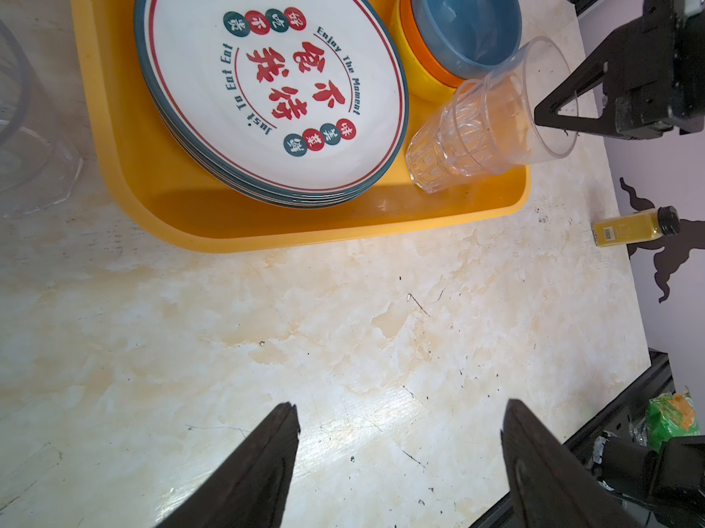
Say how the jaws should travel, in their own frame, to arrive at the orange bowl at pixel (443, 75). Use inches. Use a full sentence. In the end effector's own frame, reaching the orange bowl at pixel (443, 75) takes a move of 2 inches right, 4 inches up and 10 inches forward.
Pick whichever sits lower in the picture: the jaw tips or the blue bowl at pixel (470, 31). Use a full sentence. In the picture, the jaw tips appear lower than the blue bowl at pixel (470, 31).
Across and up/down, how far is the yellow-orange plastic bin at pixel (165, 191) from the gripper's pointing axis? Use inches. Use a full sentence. Aligning the claw with the yellow-orange plastic bin at pixel (165, 191) in gripper coordinates takes 6 inches left and 1 inch up.
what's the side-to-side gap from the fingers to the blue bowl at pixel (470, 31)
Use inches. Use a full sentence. Centering the tool tip on the blue bowl at pixel (470, 31) calls for a sideways translation of 3 inches right.
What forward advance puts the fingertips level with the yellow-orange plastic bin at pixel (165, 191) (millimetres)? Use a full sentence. Measured along the approach axis, the fingertips are short of the yellow-orange plastic bin at pixel (165, 191) by 148 millimetres.
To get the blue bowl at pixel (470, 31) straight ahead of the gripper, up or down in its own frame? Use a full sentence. To aim directly at the blue bowl at pixel (470, 31), the end effector must shift, in its own frame, up.
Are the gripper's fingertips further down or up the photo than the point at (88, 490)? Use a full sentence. The gripper's fingertips are further up in the photo.
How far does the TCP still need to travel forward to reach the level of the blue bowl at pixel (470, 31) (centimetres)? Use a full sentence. To be level with the blue bowl at pixel (470, 31), the gripper must still advance 31 centimetres.
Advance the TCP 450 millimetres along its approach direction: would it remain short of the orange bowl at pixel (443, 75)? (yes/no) No
